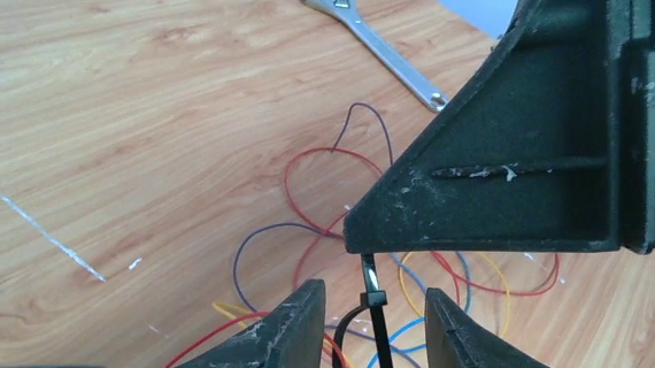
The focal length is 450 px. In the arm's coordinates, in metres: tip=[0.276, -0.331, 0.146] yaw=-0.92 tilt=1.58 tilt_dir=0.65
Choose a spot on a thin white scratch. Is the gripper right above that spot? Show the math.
Thin white scratch: at (37, 225)
Spot straight below the gripper: (372, 294)
Error right in the image ≈ -0.187 m
Error up in the image ≈ 0.095 m
Image right, in the arm's axes = (cos(yaw), sin(yaw)) = (cos(-0.92), sin(-0.92)) = (0.606, -0.796)
Image up, in the arm's axes = (-sin(yaw), cos(yaw)) = (0.796, 0.606)
Move = error right × image right + error up × image up = -0.187 × (0.606, -0.796) + 0.095 × (0.796, 0.606) = (-0.038, 0.206) m
Target = tip + move = (0.276, -0.331) + (-0.038, 0.206) = (0.238, -0.125) m
Distance to move = √((-0.038)² + 0.206²) = 0.209 m
Lined up (within 0.02 m)? 0.209 ≥ 0.02, so no
